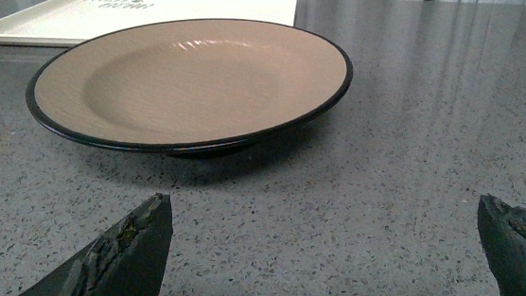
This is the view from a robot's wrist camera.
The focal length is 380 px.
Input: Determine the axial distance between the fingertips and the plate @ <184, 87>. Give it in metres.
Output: 0.206 metres
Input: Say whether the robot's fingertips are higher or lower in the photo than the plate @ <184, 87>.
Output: lower
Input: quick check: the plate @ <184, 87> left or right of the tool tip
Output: left
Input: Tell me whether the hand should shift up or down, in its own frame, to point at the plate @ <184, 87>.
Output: down
